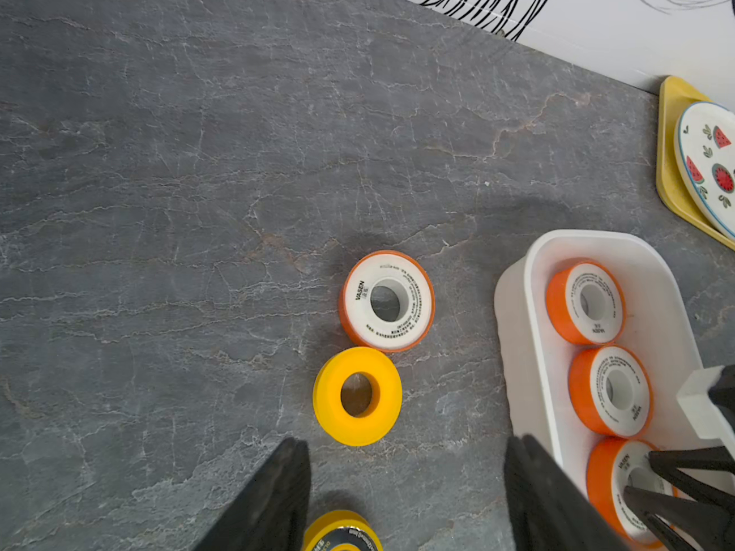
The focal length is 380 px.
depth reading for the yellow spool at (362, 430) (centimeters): 24.6
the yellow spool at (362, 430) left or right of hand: left
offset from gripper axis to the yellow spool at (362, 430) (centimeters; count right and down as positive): [-2.8, 12.7]
